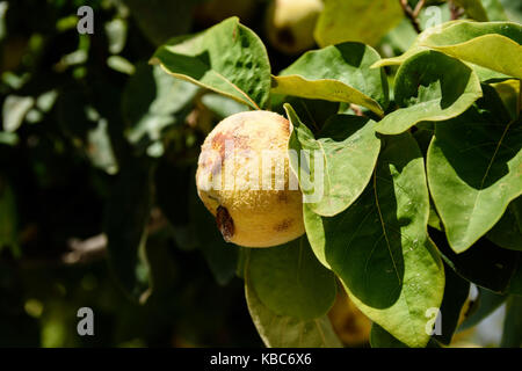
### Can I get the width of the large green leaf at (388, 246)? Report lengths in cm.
Just about 6.0 cm.

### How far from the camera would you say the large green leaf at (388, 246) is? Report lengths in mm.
Roughly 559 mm.

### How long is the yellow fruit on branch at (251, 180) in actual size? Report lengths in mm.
Roughly 72 mm at its longest.

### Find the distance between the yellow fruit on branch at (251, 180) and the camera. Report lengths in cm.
That's 56.4 cm.

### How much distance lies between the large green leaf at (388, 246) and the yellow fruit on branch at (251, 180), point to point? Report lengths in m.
It comes to 0.079 m.

